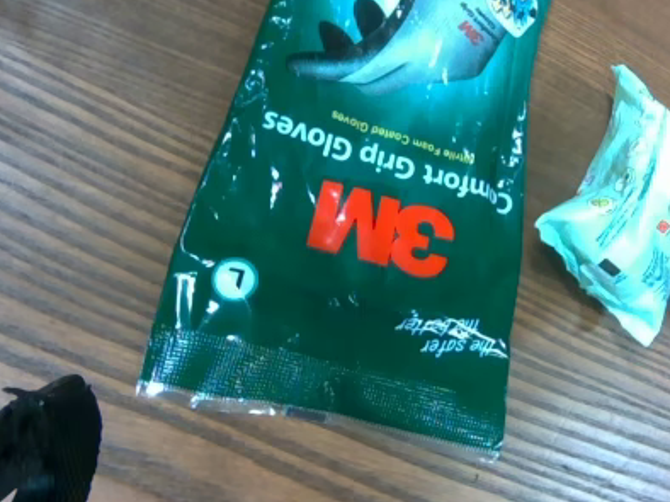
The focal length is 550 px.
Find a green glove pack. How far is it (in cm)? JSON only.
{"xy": [334, 320], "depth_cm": 21.0}
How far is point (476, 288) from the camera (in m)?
0.232
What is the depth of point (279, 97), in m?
0.224
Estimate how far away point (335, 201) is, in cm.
22.1
